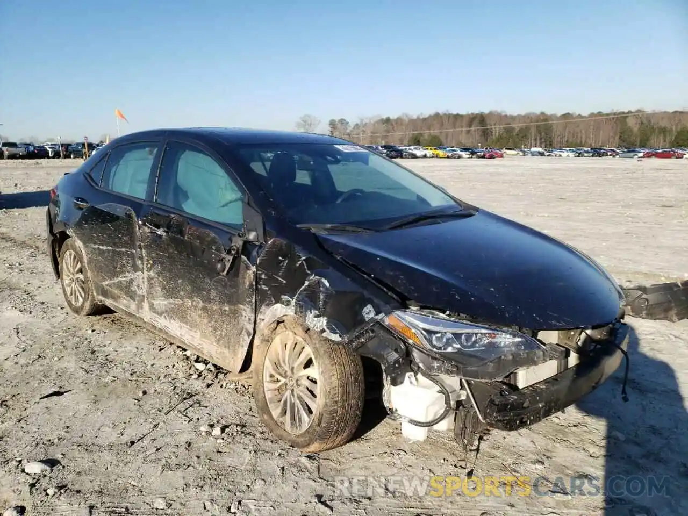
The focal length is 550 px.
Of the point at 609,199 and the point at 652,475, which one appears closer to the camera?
the point at 652,475

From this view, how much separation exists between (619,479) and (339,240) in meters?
1.84

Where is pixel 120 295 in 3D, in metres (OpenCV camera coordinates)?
(-1.69, 0.29, 4.16)

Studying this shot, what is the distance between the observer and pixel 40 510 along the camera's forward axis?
2469 millimetres

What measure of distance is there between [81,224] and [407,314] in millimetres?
3327

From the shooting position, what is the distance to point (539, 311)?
2.48 m

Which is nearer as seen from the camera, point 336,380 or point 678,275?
point 336,380

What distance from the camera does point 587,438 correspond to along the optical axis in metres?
3.12

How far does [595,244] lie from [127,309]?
677 cm

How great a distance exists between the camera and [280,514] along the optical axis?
2.47 meters

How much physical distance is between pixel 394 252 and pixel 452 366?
0.69 m

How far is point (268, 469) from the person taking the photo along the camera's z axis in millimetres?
2805

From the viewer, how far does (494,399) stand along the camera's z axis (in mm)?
2379

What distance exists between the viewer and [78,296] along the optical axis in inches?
192

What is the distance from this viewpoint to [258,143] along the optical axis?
11.9ft

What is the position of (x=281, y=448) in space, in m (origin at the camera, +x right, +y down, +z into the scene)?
(-0.34, 1.04, 3.01)

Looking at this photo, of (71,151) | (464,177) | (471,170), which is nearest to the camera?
(464,177)

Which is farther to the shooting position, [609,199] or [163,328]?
[609,199]

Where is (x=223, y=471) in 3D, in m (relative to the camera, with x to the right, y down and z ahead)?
(-0.61, 1.08, 2.79)

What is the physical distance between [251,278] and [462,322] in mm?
1204

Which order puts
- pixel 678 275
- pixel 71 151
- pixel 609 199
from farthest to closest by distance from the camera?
pixel 71 151, pixel 609 199, pixel 678 275

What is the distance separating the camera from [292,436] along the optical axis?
2.93 metres

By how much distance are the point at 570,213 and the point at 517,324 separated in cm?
1042
